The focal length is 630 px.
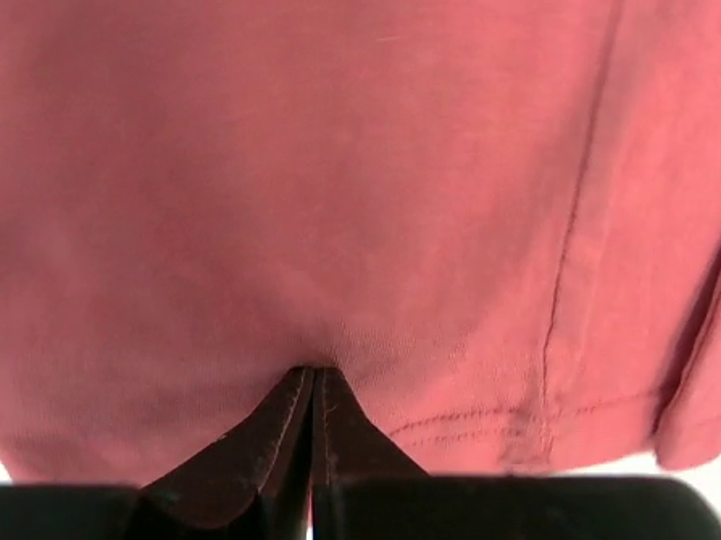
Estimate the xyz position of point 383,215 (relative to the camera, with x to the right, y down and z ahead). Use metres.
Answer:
(0.005, -0.011, 0.131)

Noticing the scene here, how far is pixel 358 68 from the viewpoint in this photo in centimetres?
11.6

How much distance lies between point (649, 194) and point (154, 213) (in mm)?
110

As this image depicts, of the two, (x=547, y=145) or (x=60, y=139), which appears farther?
(x=547, y=145)

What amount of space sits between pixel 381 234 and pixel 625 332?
7.9cm

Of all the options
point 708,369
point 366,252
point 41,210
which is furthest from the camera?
point 708,369

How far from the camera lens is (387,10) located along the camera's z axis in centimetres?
11.2

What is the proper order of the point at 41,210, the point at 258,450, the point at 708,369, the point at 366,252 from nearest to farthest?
the point at 258,450 < the point at 41,210 < the point at 366,252 < the point at 708,369

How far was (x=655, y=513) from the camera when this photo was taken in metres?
0.034

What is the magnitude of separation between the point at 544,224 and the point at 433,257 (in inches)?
1.08

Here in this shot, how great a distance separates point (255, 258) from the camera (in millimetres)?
128

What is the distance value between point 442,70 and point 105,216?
0.068 meters

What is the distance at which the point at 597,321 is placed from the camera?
0.164 m

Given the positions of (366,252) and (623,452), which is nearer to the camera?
(366,252)

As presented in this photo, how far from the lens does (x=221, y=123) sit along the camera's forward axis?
11.3 centimetres

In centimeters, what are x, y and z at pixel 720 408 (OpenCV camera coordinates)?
(11.2, 4.3, 19.7)

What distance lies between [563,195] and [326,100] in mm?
59

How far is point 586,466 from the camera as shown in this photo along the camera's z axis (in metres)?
0.196

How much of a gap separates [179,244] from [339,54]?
47mm

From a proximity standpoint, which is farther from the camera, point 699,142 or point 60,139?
point 699,142

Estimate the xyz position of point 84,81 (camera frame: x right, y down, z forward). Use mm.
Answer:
(-45, -31, 103)

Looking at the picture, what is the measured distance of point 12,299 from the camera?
11.6cm

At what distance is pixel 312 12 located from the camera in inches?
4.28
